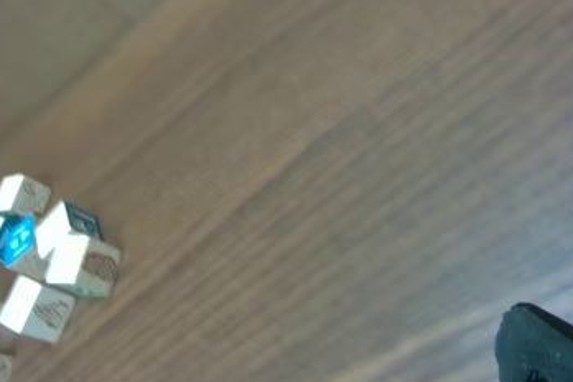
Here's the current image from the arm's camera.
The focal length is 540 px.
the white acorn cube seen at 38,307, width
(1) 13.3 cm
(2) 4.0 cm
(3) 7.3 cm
(2)
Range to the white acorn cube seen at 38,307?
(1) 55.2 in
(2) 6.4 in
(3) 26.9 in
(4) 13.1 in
(4)
